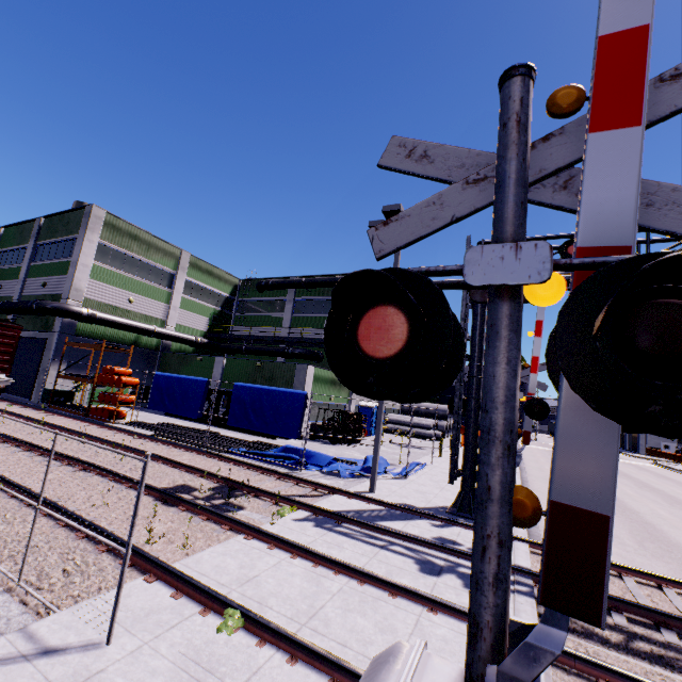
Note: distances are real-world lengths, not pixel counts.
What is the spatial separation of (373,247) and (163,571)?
228 inches

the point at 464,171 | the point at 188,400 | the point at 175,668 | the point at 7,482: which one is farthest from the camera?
the point at 188,400

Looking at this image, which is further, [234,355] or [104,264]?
[234,355]

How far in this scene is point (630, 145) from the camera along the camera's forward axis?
5.77 feet

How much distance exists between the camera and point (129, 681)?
3391 millimetres

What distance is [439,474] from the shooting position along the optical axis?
637 inches

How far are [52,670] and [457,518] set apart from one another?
9.24 meters

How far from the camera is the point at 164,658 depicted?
372 centimetres

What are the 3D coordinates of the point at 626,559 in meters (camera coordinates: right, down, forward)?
(7.62, 5.85, 9.12)

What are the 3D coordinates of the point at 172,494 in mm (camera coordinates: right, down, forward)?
(-4075, 3715, 8227)

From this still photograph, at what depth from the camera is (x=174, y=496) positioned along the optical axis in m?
8.19

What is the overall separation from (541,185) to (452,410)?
1066cm

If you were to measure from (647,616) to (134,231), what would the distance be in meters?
35.4

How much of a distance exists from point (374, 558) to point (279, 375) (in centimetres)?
1920

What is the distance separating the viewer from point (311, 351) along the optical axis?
105ft

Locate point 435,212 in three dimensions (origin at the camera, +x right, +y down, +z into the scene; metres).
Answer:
(0.64, -0.87, 2.30)

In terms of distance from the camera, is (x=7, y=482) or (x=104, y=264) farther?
(x=104, y=264)

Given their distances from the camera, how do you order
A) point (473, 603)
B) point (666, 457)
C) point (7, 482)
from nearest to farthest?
point (473, 603), point (7, 482), point (666, 457)

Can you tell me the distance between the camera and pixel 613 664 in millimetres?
4359

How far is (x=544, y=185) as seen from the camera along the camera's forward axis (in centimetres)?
206

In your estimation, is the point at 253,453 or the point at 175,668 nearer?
the point at 175,668

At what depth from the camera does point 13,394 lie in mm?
26328

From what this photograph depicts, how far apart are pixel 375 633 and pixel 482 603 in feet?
13.1
